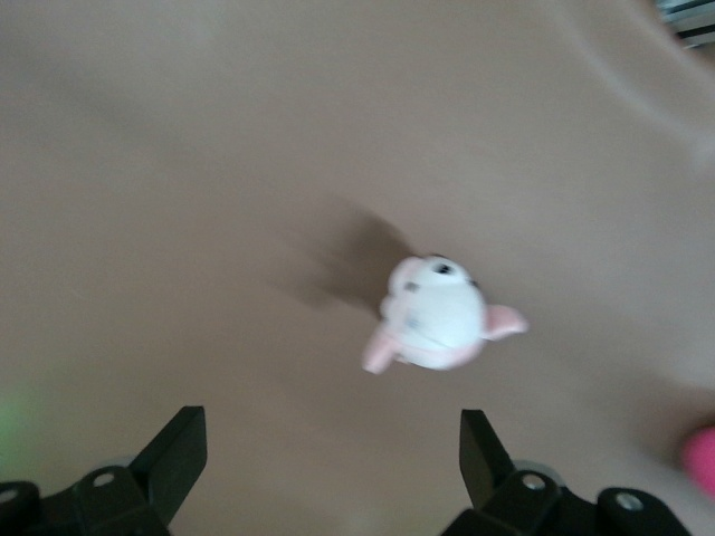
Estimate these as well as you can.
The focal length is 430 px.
Estimate how far from the lens the small pale pink-and-white puppy plush at (438, 316) is.
Options: 74 cm | 42 cm | 225 cm | 129 cm
42 cm
What's the z-distance of the brown table at (202, 168) from the camera?
Options: 16 cm | 34 cm | 23 cm | 49 cm
49 cm
Is the spot at pixel (696, 485) more remote from the camera than the spot at pixel (431, 325)?
Options: No | Yes
Yes
